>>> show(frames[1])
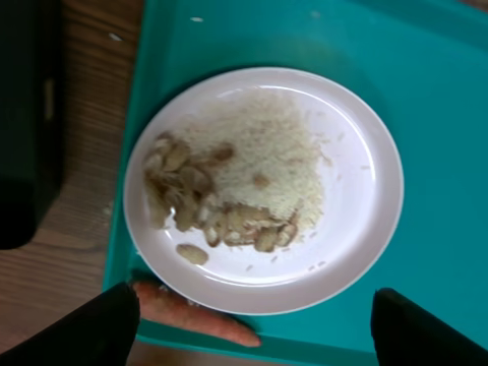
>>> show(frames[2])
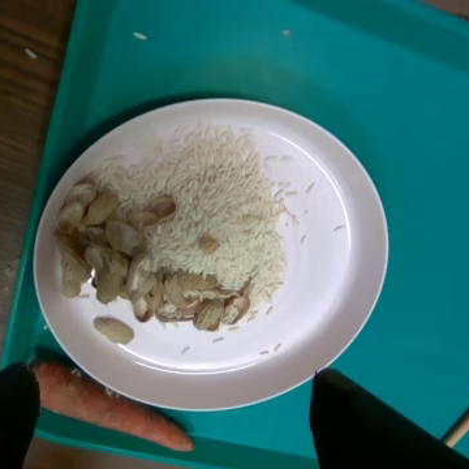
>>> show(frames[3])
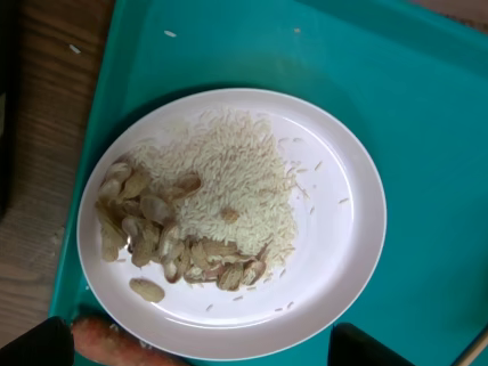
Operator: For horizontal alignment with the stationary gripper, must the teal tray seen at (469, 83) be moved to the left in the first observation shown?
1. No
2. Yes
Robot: 2. Yes
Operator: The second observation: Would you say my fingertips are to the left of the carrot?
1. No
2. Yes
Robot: 1. No
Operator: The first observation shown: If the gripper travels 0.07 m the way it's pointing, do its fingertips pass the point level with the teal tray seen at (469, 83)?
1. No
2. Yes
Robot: 1. No
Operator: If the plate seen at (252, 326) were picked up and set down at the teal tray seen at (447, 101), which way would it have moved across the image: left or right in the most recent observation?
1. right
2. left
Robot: 1. right
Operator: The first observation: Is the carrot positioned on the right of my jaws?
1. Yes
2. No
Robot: 2. No
